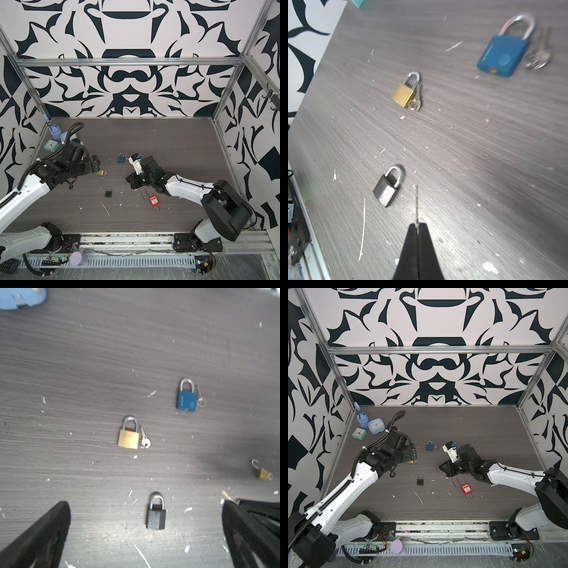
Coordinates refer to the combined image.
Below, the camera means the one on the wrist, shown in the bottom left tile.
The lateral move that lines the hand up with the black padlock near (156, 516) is 0.02 meters right.
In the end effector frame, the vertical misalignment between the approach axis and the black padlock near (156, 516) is 0.17 meters down.
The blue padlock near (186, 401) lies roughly 0.25 meters from the fingertips.
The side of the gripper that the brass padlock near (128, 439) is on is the left.
